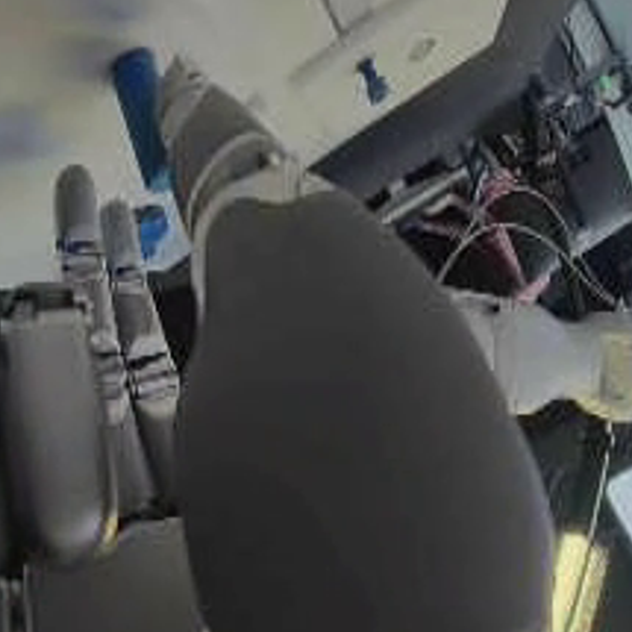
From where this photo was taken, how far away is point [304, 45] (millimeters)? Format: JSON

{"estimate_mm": 181}

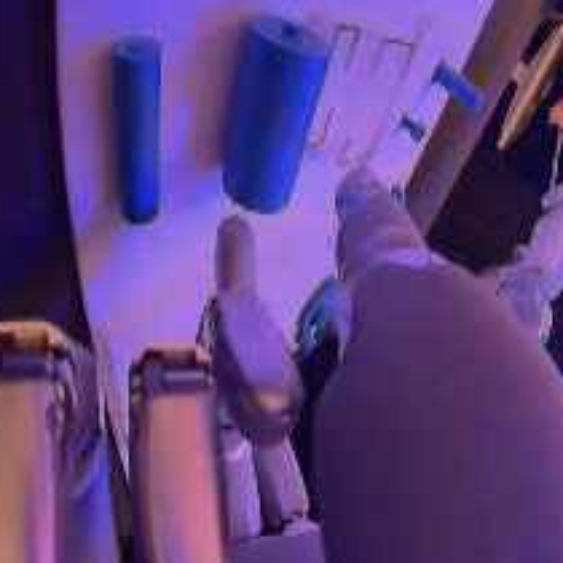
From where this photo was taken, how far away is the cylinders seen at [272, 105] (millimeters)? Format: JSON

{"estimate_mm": 126}

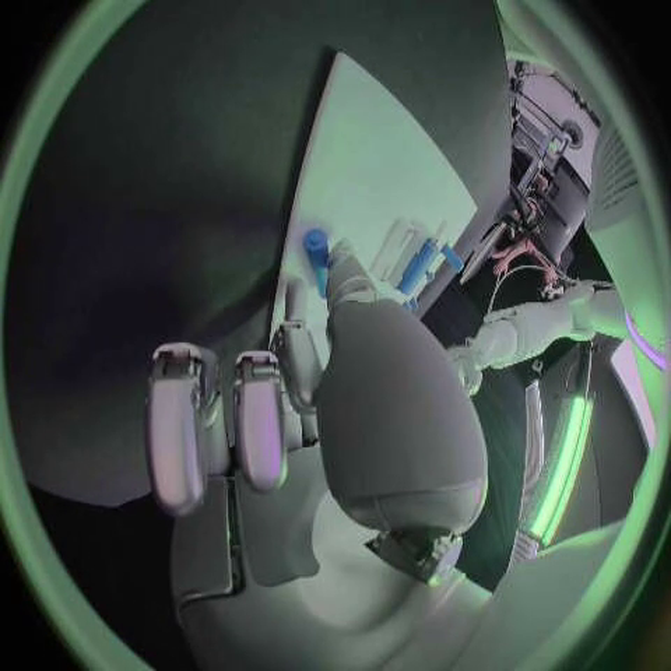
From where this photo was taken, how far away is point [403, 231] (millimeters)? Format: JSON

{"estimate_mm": 162}

